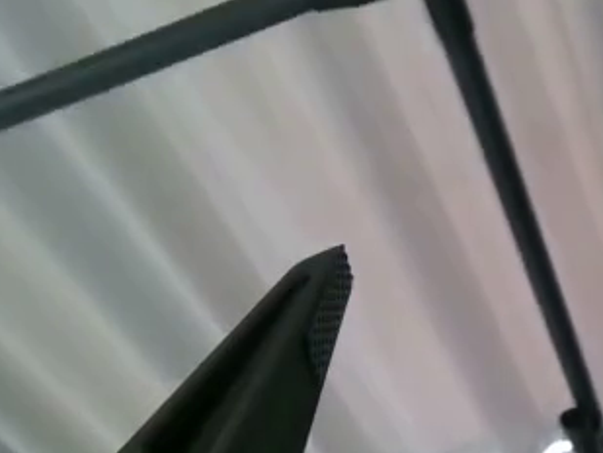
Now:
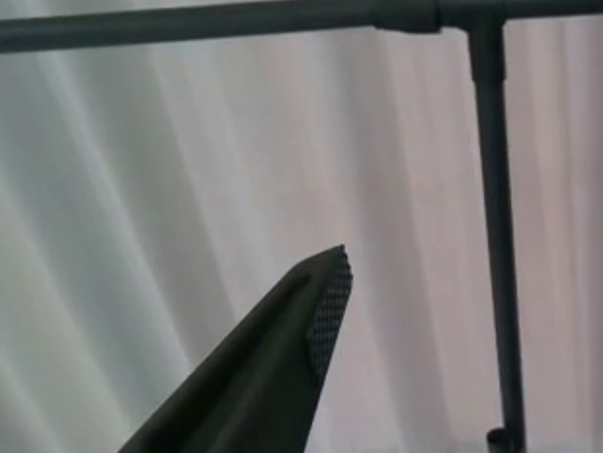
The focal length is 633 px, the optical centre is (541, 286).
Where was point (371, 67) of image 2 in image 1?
[357, 59]
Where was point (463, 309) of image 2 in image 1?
[517, 282]
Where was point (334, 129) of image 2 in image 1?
[339, 133]
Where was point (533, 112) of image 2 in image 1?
[536, 60]
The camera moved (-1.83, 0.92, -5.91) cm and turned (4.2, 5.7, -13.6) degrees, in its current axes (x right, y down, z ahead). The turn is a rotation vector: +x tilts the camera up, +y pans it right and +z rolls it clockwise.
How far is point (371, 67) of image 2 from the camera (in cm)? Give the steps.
Same point in image 1: (357, 59)
Lens distortion: small
Without the rotation = (357, 59) rotated by (-4.2, -5.7, 13.6) degrees = (347, 60)
Disparity in x = 347 - 371 = -24 px
Pixels from centre = 347 - 541 = -194 px
Depth = (focal length * move right - pixels from centre * move ahead) / disparity = (633 * (-1.83) - (-194) * (-5.91)) / (-24) = (-1158.39 - 1146.54) / (-24) = -2304.93 / (-24) = 96.0 cm
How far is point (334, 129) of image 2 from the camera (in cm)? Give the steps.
Same point in image 1: (339, 133)
Lens distortion: small
Without the rotation = (339, 133) rotated by (-4.2, -5.7, 13.6) degrees = (310, 125)
Disparity in x = 310 - 334 = -24 px
Pixels from centre = 310 - 541 = -231 px
Depth = (focal length * move right - pixels from centre * move ahead) / disparity = (633 * (-1.83) - (-231) * (-5.91)) / (-24) = (-1158.39 - 1365.21) / (-24) = -2523.6 / (-24) = 105.1 cm
